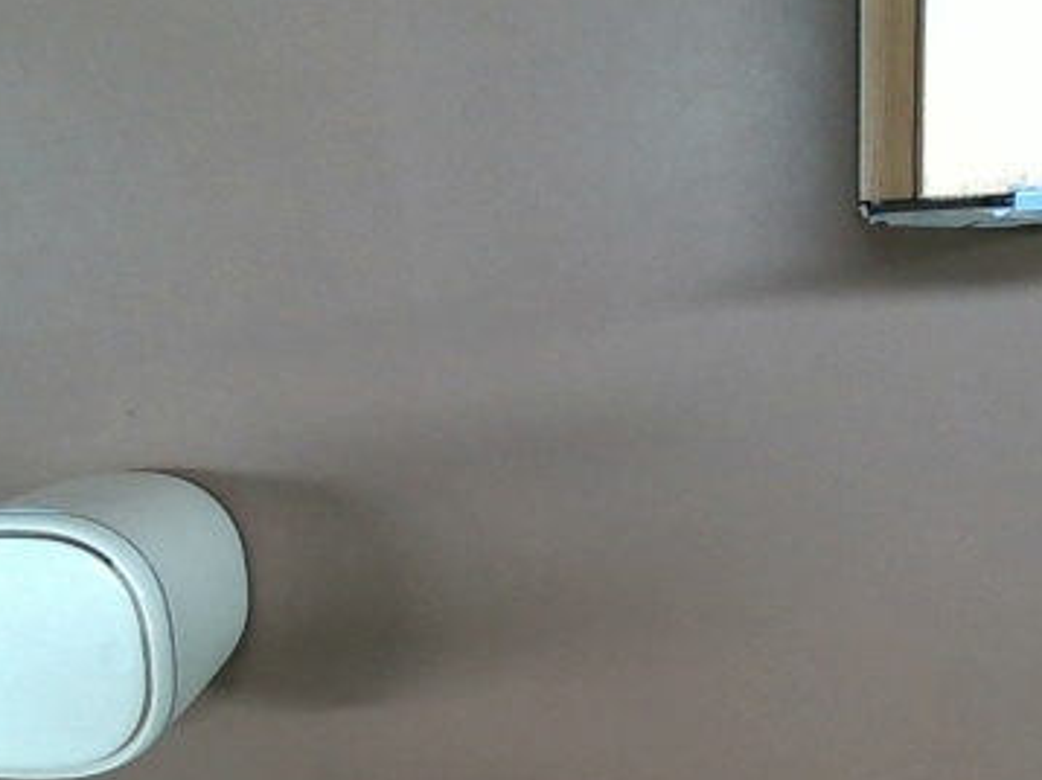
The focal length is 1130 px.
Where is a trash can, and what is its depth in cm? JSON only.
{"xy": [59, 618], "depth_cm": 51.9}
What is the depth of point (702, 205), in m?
0.611
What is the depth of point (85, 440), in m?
0.641
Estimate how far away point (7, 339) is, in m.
0.627
